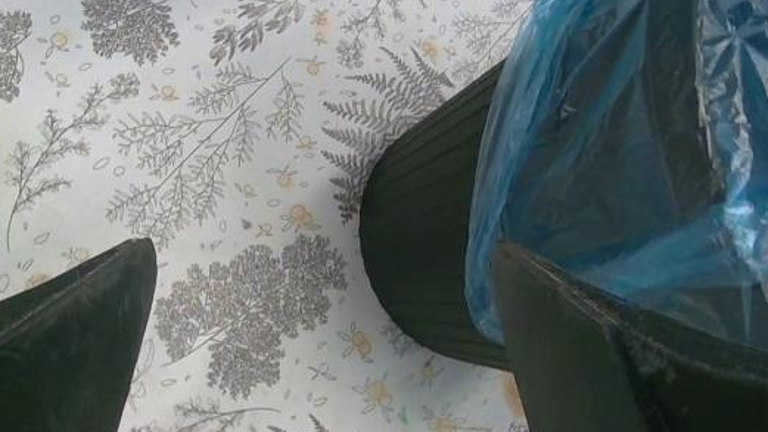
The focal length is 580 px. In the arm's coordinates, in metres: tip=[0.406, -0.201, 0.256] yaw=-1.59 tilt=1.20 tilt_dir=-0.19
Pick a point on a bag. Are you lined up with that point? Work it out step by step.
Bag: at (646, 157)
Where the gripper would land, going straight down: (180, 311)
Error right in the picture ≈ 0.099 m
Error up in the picture ≈ 0.034 m
Picture right, in the arm's axes = (cos(yaw), sin(yaw)) = (cos(-1.59), sin(-1.59)) = (-0.019, -1.000)
Picture up, in the arm's axes = (-sin(yaw), cos(yaw)) = (1.000, -0.019)
Move = error right × picture right + error up × picture up = 0.099 × (-0.019, -1.000) + 0.034 × (1.000, -0.019) = (0.032, -0.100) m
Goal = tip + move = (0.406, -0.201) + (0.032, -0.100) = (0.438, -0.301) m
Distance to move = √(0.032² + (-0.100)²) = 0.105 m
Lined up (within 0.02 m)? 0.105 ≥ 0.02, so no
